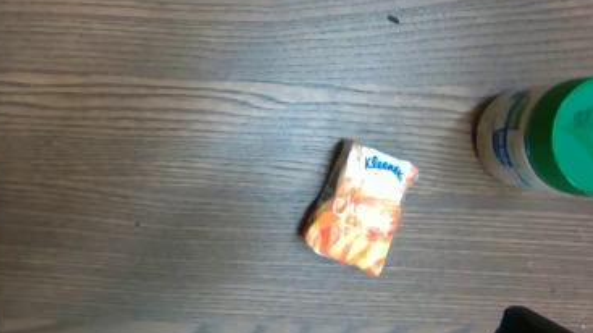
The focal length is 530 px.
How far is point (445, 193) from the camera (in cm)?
35.9
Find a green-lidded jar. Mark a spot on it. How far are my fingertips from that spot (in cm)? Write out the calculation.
Where the fingertips would meet: pixel (234, 329), depth ≈ 9.5 cm
Green-lidded jar: pixel (572, 134), depth ≈ 27.6 cm
Ahead = object depth − fingertip depth = 27.6 − 9.5 = 18.1 cm
Right of the fingertips ≈ 17.7 cm
Down from the fingertips ≈ -3.8 cm
Straight-line distance = √(ahead² + right² + down²) = √(18.1² + 17.7² + (-3.8)²) = 25.6 cm
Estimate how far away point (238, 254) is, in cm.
35.4
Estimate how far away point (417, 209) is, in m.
0.359
